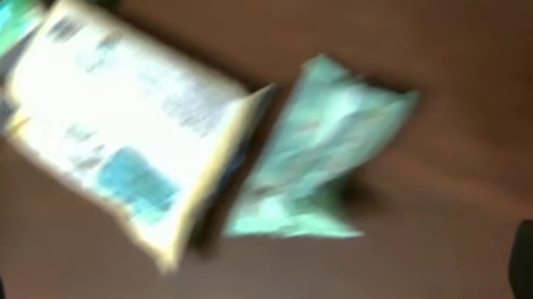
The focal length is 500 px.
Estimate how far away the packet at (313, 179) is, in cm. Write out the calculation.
True size: about 10.5 cm
Endpoints: (289, 237), (357, 79)
Size in the image = sqrt((357 - 289)^2 + (237 - 79)^2) = 172 px
Distance = focal length * true size / size in the image = 500 * 10.5 / 172 = 30.5 cm
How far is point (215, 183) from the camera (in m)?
0.314
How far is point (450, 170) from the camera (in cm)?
29.9
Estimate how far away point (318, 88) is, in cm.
31.9
